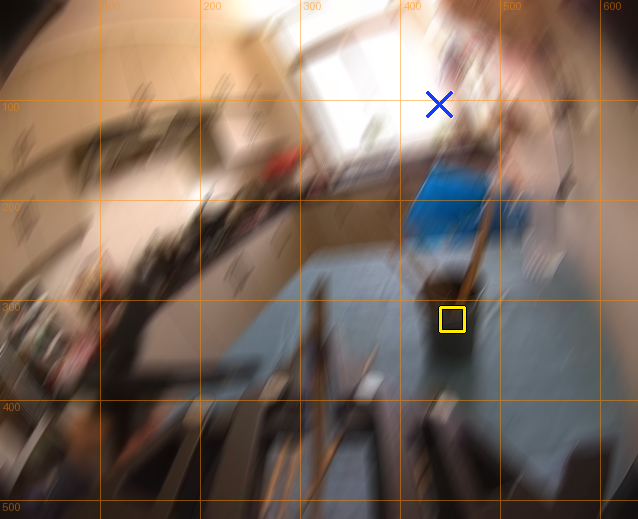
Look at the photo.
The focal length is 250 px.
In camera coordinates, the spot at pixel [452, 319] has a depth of 23cm.
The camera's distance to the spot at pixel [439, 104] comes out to 136cm.
